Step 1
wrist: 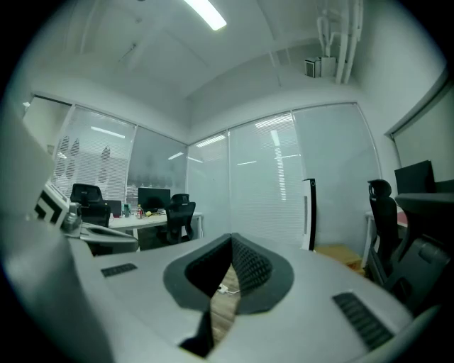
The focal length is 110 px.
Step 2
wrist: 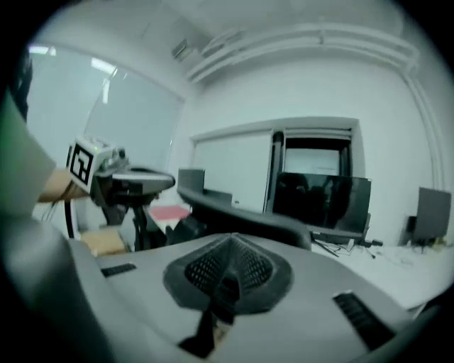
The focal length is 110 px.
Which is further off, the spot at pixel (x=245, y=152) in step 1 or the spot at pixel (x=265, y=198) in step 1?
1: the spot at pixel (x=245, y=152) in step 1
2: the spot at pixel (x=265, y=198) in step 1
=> 1
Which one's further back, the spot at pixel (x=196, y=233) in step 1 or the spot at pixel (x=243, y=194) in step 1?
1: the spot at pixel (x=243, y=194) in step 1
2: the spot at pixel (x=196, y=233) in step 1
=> 2
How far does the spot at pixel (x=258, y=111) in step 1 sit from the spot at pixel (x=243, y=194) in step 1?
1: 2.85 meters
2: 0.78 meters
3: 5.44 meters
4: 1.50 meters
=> 4
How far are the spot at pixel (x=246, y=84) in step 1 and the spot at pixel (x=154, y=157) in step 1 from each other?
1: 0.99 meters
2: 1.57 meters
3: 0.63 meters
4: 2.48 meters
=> 4
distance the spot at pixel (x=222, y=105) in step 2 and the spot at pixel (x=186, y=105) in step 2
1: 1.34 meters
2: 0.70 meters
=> 2
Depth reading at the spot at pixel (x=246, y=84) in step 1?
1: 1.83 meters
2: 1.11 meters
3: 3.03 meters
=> 1
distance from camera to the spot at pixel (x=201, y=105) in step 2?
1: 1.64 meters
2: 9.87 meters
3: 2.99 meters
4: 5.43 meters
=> 1
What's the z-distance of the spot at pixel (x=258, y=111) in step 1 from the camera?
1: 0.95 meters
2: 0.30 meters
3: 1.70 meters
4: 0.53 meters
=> 3
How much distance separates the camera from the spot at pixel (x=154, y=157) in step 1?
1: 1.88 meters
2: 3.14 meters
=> 1
